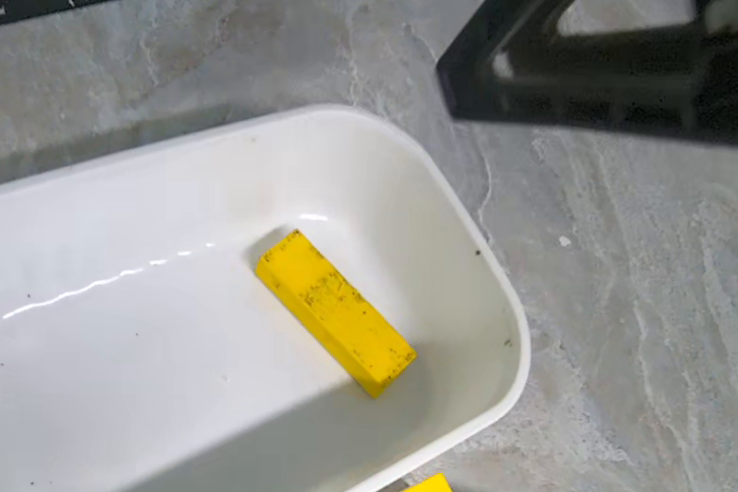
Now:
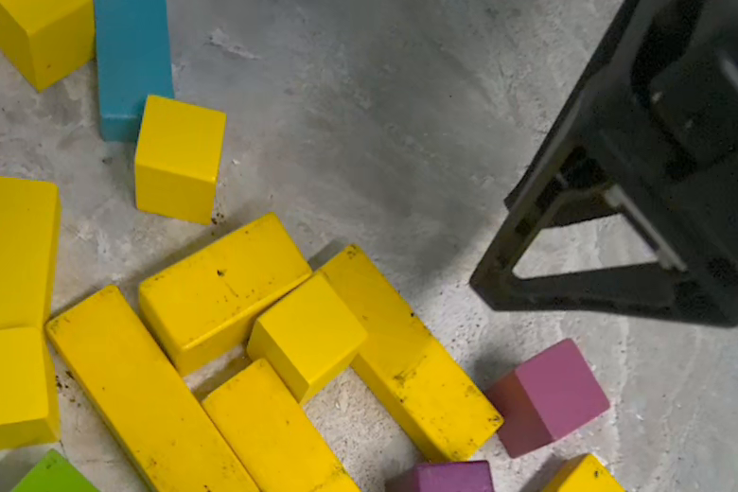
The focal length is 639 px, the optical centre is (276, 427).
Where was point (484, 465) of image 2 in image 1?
out of view
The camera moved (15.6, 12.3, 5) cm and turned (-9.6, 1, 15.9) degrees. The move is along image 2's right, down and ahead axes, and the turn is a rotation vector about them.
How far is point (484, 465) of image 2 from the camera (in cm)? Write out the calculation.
Same point in image 1: out of view, so can't triangulate
Estimated depth ≈ 22.4 cm
